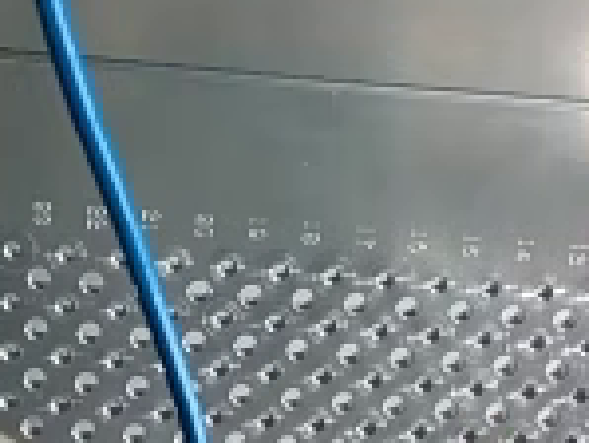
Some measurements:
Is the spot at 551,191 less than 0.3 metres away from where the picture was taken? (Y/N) N
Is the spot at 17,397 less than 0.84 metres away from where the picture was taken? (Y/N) Y
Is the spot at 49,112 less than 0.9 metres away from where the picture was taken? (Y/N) Y
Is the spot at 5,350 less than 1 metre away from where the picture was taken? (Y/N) Y
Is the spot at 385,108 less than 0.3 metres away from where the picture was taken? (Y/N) N
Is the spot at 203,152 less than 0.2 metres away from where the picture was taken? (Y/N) N
